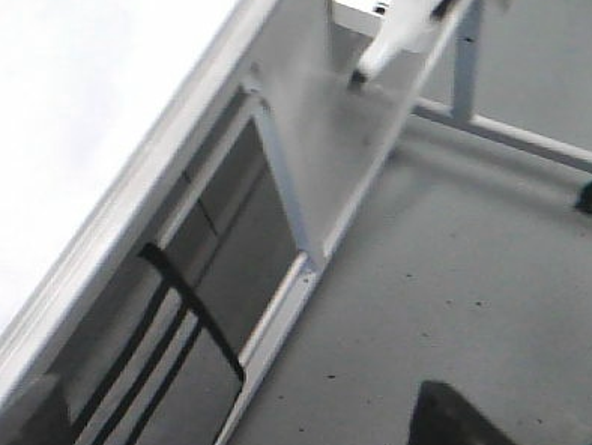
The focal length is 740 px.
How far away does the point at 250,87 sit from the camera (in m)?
0.51

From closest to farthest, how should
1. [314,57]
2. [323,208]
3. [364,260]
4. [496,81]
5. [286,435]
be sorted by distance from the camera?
1. [314,57]
2. [323,208]
3. [286,435]
4. [364,260]
5. [496,81]

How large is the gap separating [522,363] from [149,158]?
35.05 inches

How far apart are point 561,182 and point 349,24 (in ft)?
2.55

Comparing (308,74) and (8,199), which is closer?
(8,199)

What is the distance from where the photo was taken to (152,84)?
0.37 metres

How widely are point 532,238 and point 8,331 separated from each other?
1019 millimetres

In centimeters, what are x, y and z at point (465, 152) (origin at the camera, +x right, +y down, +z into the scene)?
(28.8, -12.0, 129.7)

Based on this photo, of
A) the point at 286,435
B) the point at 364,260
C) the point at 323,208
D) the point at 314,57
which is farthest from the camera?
the point at 364,260

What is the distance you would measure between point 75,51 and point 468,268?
951 mm

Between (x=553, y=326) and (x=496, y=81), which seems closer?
(x=553, y=326)

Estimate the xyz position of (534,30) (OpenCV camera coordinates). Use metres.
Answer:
(0.432, -0.350, 1.397)

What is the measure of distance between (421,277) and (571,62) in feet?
1.61

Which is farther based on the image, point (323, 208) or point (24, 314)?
point (323, 208)

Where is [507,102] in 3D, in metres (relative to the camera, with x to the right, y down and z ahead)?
(0.367, -0.209, 1.334)

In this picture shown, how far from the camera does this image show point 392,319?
3.850ft

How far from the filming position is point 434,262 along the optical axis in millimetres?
1210

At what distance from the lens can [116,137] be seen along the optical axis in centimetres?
35.7

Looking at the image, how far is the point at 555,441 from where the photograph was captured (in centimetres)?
106.7

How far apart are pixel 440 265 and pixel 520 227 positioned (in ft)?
0.47

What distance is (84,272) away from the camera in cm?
34.7

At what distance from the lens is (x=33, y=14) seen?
32.6cm

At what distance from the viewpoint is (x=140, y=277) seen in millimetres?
463
